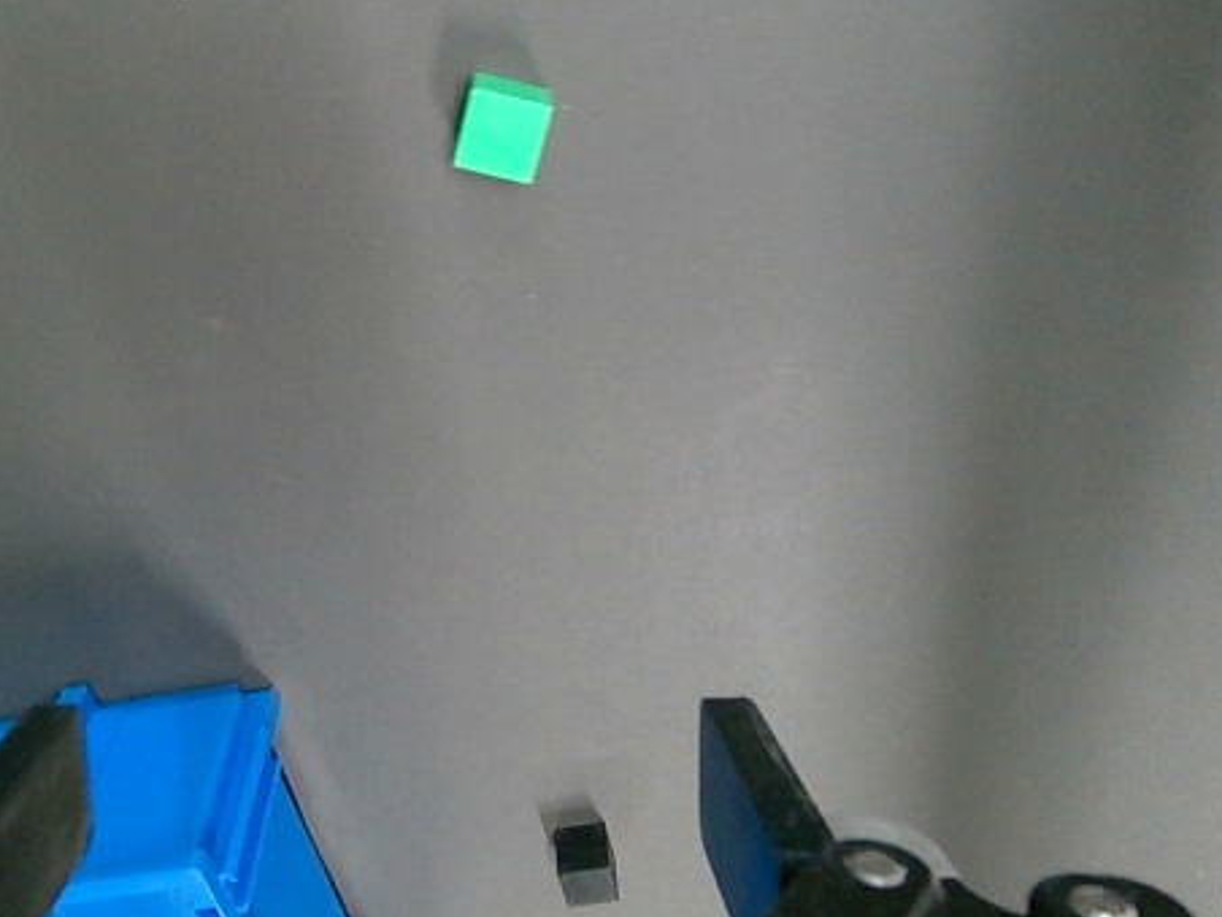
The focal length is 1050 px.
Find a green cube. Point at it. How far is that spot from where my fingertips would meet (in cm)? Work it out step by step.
Where the fingertips would meet: at (396, 770), depth ≈ 16.4 cm
Green cube: at (504, 125), depth ≈ 46.8 cm
Ahead = object depth - fingertip depth = 46.8 - 16.4 = 30.4 cm
Right of the fingertips ≈ 2.9 cm
Down from the fingertips ≈ -17.3 cm
Distance = √(ahead² + right² + down²) = √(30.4² + 2.9² + (-17.3)²) = 35.1 cm
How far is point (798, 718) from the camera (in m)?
0.65
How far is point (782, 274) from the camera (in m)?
0.52
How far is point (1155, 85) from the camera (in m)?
0.47
